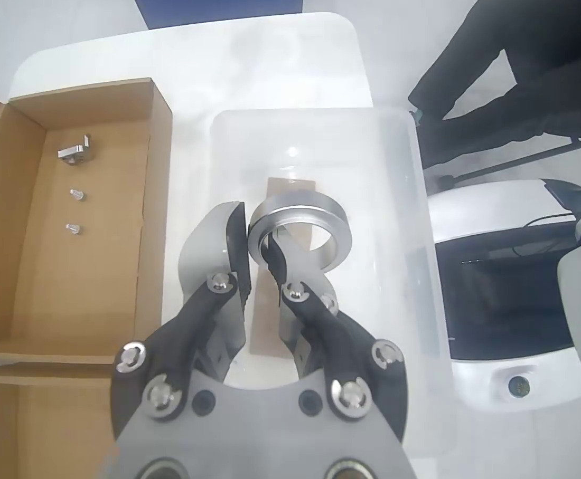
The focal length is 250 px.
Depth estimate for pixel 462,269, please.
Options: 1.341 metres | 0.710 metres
0.710 metres
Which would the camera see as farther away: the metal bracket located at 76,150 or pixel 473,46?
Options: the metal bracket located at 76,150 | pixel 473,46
pixel 473,46
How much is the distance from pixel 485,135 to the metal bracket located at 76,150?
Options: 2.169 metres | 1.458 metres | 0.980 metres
0.980 metres
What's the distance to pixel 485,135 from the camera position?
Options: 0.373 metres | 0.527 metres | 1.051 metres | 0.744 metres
0.744 metres
